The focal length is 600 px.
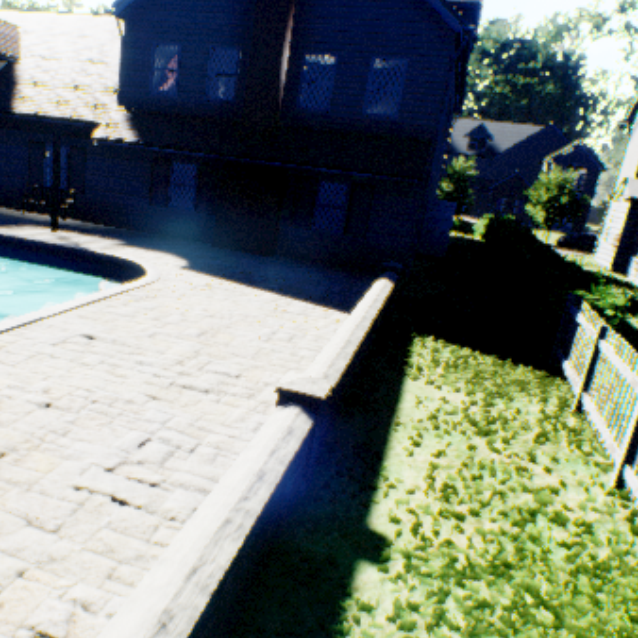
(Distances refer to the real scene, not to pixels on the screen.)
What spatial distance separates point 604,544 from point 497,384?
4343mm

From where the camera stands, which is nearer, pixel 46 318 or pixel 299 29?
pixel 46 318

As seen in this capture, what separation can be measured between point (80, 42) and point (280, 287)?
51.5ft

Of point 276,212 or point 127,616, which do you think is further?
point 276,212

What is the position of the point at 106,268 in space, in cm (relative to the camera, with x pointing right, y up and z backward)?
(-575, 134, -1555)

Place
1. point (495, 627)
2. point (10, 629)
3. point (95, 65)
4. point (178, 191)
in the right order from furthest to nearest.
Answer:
point (95, 65)
point (178, 191)
point (495, 627)
point (10, 629)

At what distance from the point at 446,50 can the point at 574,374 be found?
36.6 ft

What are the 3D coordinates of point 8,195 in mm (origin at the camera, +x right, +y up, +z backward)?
(-11698, 4661, -21253)

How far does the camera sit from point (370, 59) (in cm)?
1811

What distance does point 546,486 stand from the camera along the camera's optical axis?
682cm

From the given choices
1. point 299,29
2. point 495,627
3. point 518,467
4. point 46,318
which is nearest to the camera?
point 495,627

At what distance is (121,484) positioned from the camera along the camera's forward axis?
5.10m

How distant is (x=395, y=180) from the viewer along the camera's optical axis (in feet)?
56.6

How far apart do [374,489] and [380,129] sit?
14397mm

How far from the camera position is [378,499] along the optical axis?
588 centimetres

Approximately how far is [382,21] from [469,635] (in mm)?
17193

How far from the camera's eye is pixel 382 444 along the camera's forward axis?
712 centimetres

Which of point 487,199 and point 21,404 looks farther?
point 487,199

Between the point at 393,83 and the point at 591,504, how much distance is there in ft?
66.4

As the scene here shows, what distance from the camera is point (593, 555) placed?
218 inches

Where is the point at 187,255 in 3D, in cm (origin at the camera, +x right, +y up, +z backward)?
(-388, 183, -1718)

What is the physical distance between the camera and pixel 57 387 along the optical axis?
680cm

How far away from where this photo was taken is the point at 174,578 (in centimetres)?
290
